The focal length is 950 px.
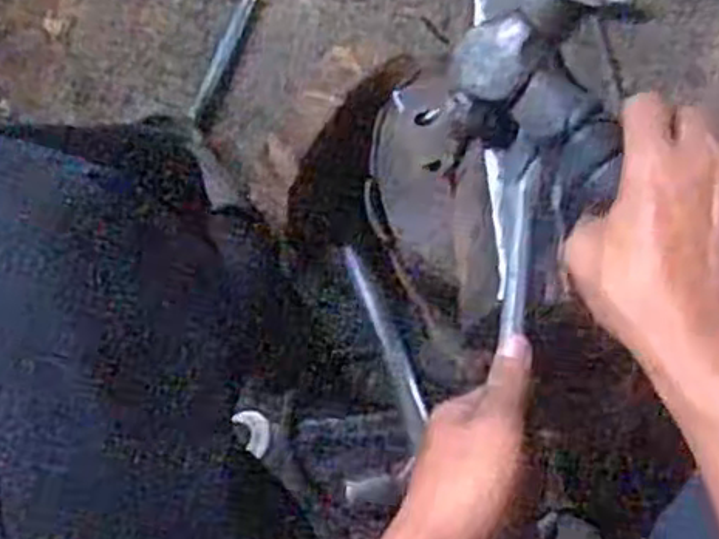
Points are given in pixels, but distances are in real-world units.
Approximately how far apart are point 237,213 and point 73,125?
18.2cm

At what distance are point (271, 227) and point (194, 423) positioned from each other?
0.612 ft

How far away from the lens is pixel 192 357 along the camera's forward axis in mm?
852

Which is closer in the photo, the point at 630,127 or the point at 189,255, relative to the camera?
the point at 630,127

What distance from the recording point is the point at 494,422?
44.4 cm

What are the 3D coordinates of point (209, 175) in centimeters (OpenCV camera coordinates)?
(-13.6, -8.6, 86.9)

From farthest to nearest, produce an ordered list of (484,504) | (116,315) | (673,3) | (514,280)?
(673,3)
(116,315)
(514,280)
(484,504)

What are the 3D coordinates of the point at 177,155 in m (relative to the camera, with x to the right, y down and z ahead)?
(-0.166, -0.104, 0.871)

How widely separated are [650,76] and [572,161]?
0.49 meters

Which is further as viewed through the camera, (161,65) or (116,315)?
(161,65)

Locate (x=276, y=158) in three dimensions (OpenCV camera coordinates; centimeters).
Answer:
(-6.6, -8.8, 75.3)

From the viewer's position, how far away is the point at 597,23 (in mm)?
915

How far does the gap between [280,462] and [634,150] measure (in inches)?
20.63

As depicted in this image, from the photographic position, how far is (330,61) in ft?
2.41

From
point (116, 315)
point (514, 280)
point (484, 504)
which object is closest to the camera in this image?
point (484, 504)

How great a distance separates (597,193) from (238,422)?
19.10 inches

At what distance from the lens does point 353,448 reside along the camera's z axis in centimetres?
86.0

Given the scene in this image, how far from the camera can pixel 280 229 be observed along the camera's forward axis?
2.834 feet

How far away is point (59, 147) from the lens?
0.88 meters

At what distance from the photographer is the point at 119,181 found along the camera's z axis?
0.86m

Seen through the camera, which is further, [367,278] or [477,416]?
[367,278]

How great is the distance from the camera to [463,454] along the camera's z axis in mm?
434

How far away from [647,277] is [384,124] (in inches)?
13.76
